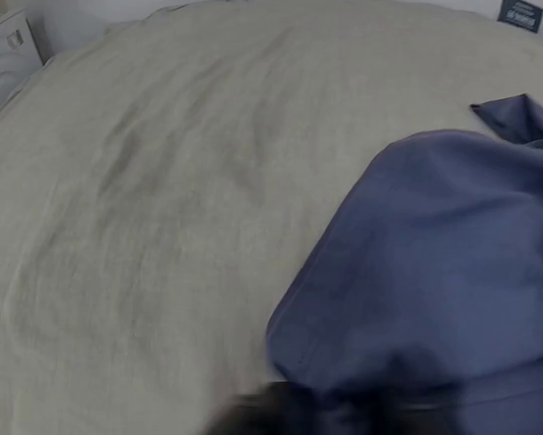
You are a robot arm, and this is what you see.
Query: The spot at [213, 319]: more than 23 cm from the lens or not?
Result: No.
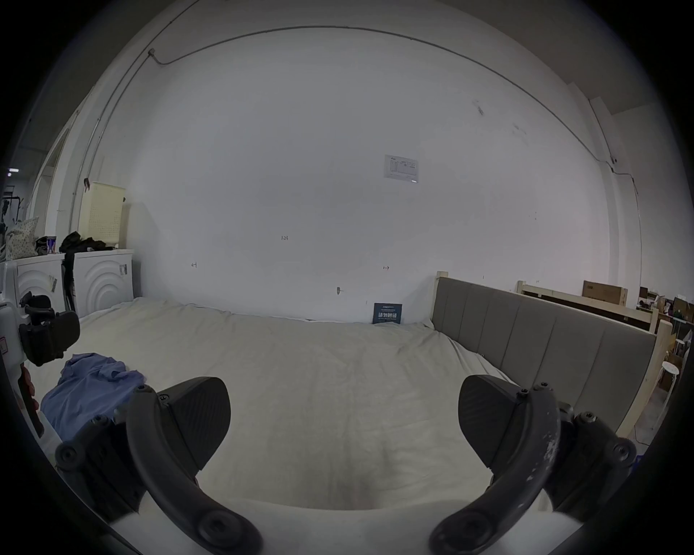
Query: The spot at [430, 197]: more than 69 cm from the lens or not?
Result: Yes.
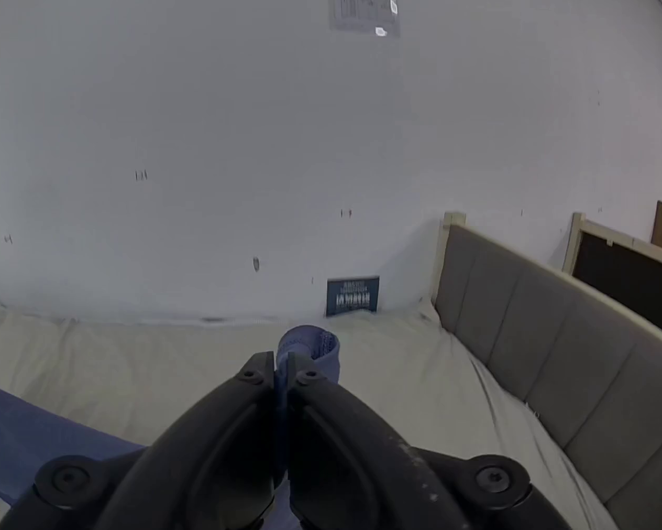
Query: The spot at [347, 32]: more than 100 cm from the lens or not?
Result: No.
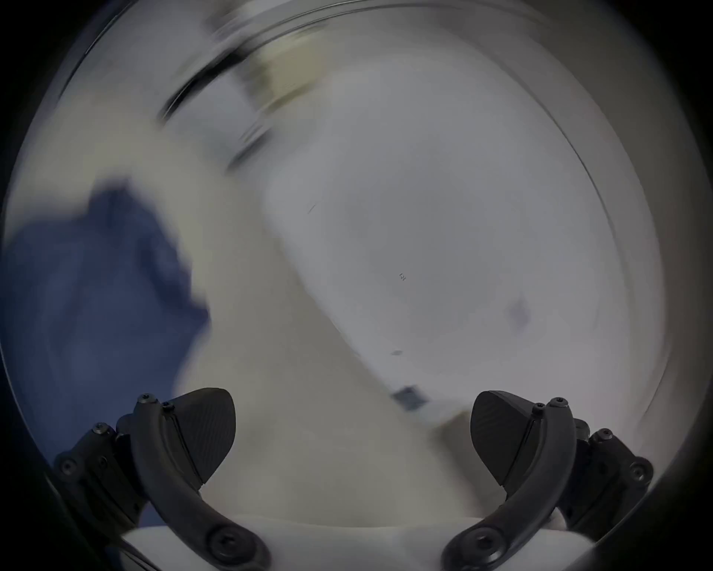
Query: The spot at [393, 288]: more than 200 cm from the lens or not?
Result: No.
